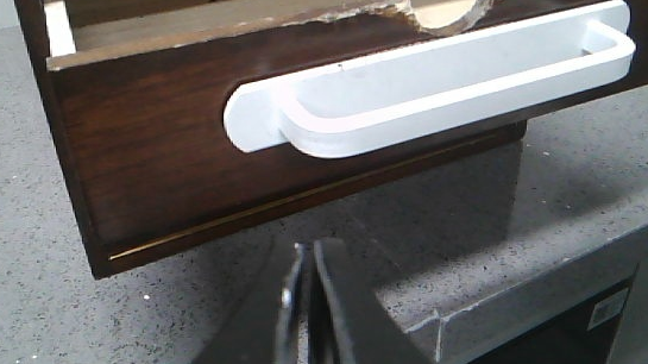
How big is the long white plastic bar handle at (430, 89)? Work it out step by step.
True size ≈ 18.0 cm
Endpoints: (229, 136), (633, 42)
Size in pixels = √((633 - 229)² + (136 - 42)²) = 415 px
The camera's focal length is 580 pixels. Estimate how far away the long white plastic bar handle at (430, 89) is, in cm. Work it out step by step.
Depth = focal length · true size / size in pixels = 580 · 18.0 / 415 = 25.2 cm
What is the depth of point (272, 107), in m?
0.231
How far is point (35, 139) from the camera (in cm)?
52.8
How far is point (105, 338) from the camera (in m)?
0.337
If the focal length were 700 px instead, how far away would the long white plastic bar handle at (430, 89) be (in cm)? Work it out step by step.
Depth = focal length · true size / size in pixels = 700 · 18.0 / 415 = 30.4 cm
